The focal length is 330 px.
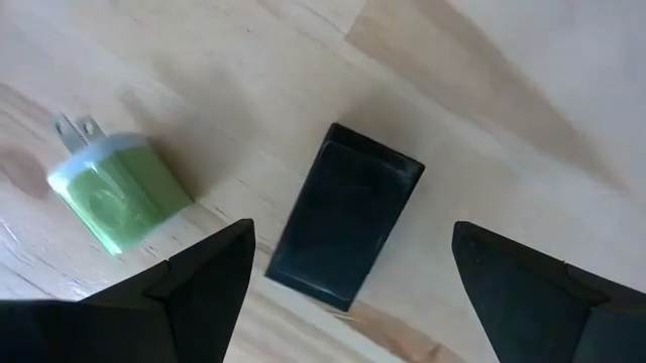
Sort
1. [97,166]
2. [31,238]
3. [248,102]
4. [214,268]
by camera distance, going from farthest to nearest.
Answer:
[31,238] > [248,102] > [97,166] > [214,268]

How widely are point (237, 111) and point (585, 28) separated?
12.5 cm

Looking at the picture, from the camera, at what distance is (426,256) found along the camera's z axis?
0.426 ft

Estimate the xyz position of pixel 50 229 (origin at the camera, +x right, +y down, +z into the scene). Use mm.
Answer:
(-123, 20, 144)

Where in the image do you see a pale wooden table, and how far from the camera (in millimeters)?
(485, 120), 117 millimeters

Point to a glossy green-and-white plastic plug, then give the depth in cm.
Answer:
(115, 192), 10.6 cm

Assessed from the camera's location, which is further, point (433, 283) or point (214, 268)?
point (433, 283)

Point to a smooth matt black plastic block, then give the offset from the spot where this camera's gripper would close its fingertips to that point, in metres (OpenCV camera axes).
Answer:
(343, 218), offset (-0.004, -0.007, 0.004)

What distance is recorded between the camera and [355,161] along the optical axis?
10.9 centimetres

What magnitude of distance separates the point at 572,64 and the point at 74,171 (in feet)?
0.56

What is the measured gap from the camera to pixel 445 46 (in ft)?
0.37

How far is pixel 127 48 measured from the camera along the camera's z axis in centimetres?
12.5

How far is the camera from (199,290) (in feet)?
0.23

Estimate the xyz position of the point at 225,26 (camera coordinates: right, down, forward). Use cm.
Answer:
(-3.7, -5.8, 12.0)

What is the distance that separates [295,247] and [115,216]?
61 mm

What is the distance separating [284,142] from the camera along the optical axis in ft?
0.41

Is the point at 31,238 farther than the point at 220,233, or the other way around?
the point at 31,238

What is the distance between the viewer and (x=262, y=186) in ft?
0.43

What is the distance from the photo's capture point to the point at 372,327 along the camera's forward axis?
13.8cm

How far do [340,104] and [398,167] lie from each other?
3.3 centimetres
